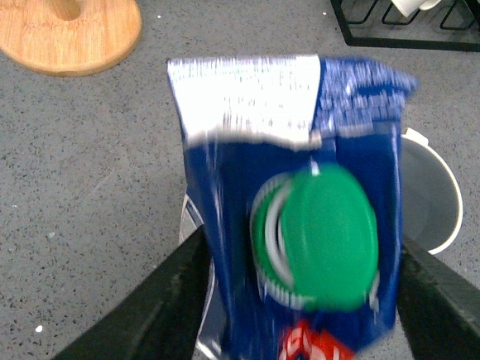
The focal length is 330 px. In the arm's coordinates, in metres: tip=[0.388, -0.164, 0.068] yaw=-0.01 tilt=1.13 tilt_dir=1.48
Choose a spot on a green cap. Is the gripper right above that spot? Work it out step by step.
Green cap: pixel (319, 236)
Spot straight below the gripper: (297, 238)
Error right in the image ≈ -0.004 m
Error up in the image ≈ -0.013 m
Image right, in the arm's axes = (cos(yaw), sin(yaw)) = (cos(-0.01), sin(-0.01)) = (1.000, -0.010)
Image up, in the arm's axes = (-sin(yaw), cos(yaw)) = (0.010, 1.000)
Move = error right × image right + error up × image up = -0.004 × (1.000, -0.010) + (-0.013) × (0.010, 1.000) = (-0.004, -0.013) m
Target = tip + move = (0.388, -0.164) + (-0.004, -0.013) = (0.384, -0.177) m
Length of the move = √((-0.004)² + (-0.013)²) = 0.014 m
Lined up (within 0.02 m)? 0.014 < 0.02, so yes
